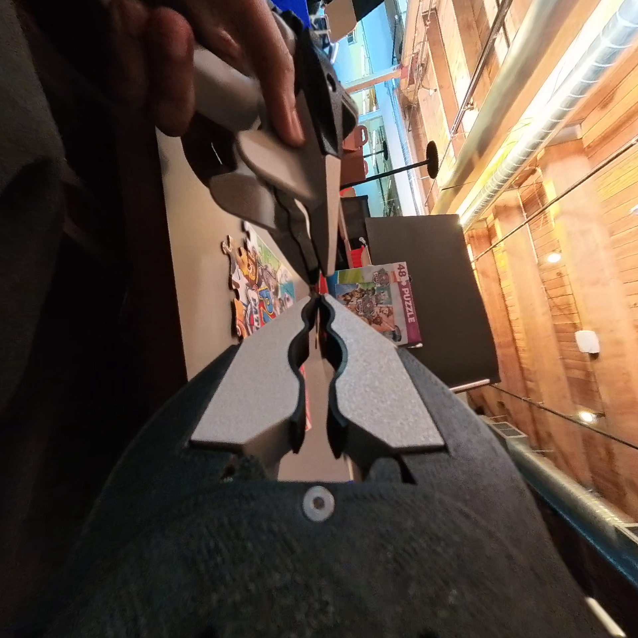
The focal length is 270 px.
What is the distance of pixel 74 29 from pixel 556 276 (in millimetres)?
5063

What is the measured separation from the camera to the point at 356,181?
8.421 ft

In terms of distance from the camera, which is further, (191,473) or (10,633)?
(10,633)

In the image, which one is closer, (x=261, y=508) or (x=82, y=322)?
(x=261, y=508)

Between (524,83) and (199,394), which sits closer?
(199,394)

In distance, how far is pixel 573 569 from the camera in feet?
13.27

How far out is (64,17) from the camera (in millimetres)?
110

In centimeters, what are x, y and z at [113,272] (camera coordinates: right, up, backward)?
(-11.1, 2.5, -14.5)

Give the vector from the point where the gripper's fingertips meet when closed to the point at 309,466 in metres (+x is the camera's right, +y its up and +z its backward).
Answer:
(-0.012, -0.202, -0.187)

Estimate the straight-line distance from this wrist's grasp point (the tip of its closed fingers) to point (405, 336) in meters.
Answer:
0.47

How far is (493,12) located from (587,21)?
2884 millimetres

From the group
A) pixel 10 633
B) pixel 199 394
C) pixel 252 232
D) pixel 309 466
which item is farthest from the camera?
pixel 309 466

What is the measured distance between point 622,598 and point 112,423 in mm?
6012

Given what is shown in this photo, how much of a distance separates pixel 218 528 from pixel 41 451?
0.395 feet

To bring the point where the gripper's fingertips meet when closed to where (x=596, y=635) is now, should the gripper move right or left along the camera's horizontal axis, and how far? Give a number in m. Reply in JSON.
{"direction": "right", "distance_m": 0.040}

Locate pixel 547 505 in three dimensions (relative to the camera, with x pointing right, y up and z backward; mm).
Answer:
(3607, -2936, -4220)

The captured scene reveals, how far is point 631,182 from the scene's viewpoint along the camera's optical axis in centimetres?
256.2

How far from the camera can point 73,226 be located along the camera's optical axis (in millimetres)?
127

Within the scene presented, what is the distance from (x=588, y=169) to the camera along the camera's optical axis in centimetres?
294.0

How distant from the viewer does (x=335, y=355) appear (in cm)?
10.4

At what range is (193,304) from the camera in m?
0.17

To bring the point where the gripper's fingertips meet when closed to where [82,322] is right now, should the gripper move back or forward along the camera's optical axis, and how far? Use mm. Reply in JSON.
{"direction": "back", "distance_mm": 22}

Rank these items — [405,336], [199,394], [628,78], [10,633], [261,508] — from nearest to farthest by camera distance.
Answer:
[261,508]
[199,394]
[10,633]
[405,336]
[628,78]

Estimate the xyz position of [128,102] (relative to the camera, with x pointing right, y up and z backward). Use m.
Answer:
(-0.092, 0.104, -0.128)

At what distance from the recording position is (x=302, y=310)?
11.5 cm

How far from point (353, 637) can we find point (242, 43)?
0.666 ft

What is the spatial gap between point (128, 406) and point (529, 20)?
3832 mm
